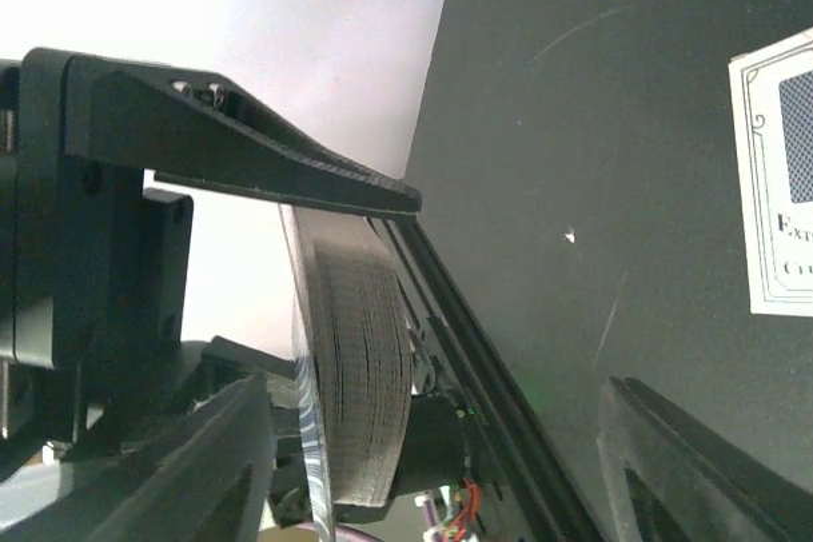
**What two moves in the plane perpendicular to the gripper's axis would put the TCP in line with the white printed card (cm)? Use a full sentence.**
Depth aside, aligning with the white printed card needs a move of 11.4 centimeters right and 1.7 centimeters up.

**Does the TCP fall short of the white printed card after 11 centimeters along its heading? Return a boolean.**
False

